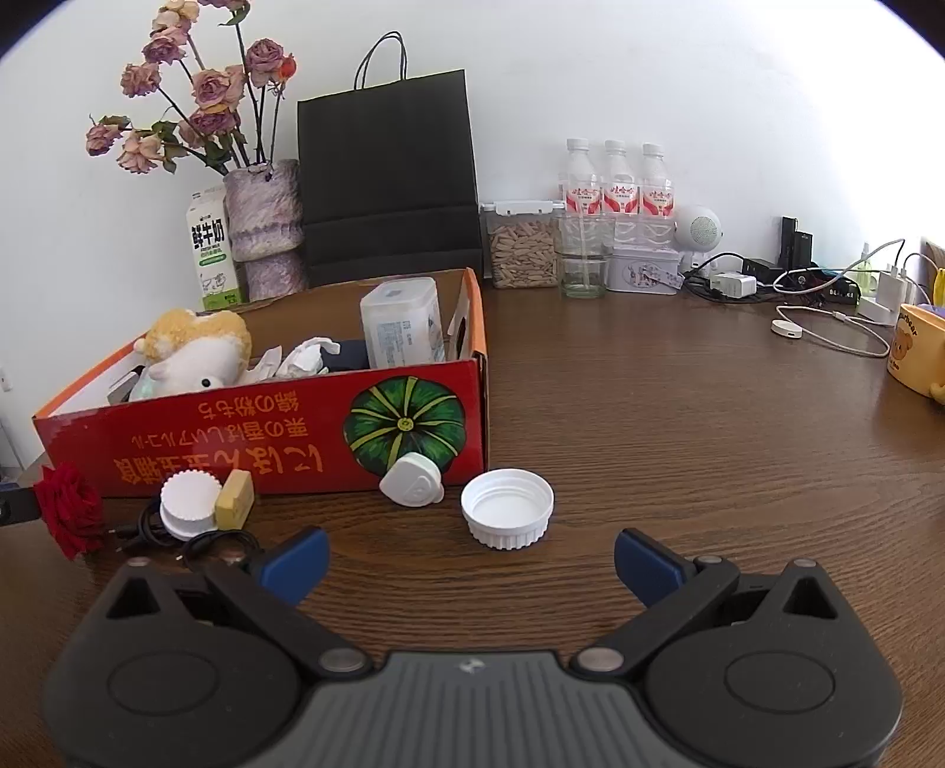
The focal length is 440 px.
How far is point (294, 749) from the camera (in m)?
0.04
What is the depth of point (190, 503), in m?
0.19
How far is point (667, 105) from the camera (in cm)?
51.6
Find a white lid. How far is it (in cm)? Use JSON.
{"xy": [507, 505], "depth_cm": 19.3}
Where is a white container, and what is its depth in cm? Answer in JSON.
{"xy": [401, 310], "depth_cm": 24.9}
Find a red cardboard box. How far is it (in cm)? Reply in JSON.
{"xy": [303, 436], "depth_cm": 20.5}
